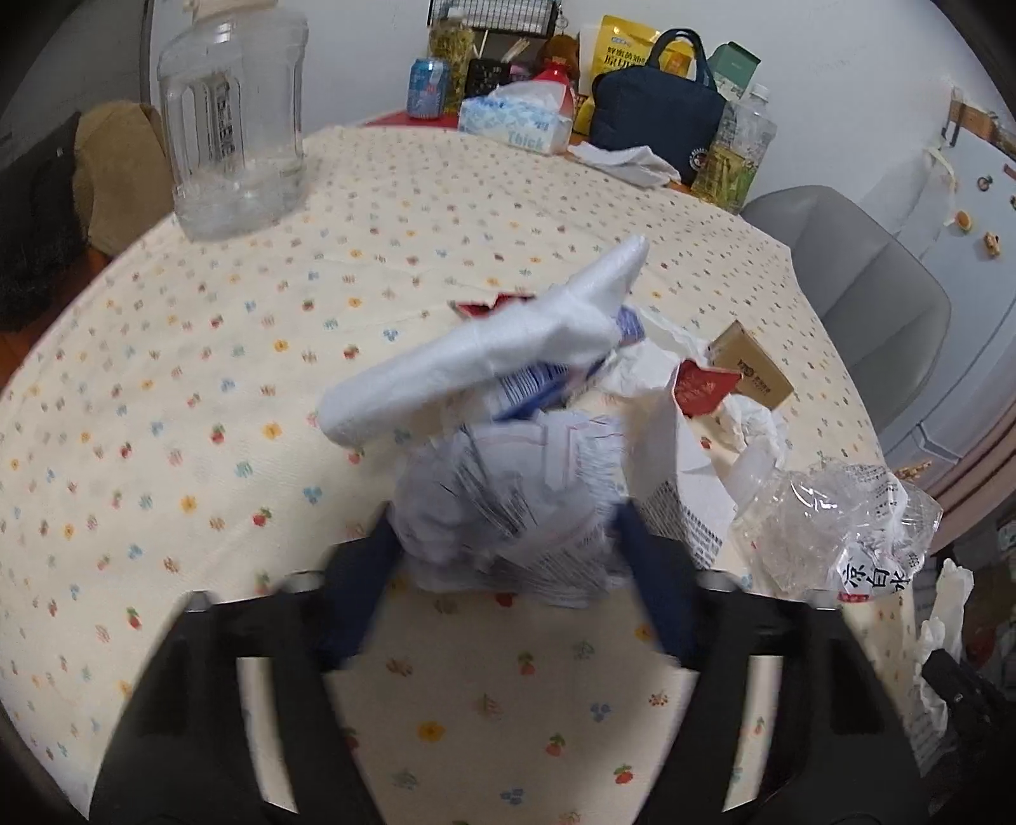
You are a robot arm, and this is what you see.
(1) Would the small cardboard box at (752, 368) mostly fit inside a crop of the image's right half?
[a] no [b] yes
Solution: b
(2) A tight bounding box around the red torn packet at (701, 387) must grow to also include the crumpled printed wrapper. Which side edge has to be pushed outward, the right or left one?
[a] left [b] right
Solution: a
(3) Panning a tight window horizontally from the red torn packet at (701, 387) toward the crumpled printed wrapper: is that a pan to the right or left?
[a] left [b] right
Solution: a
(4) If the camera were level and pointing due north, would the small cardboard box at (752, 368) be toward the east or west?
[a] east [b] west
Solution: a
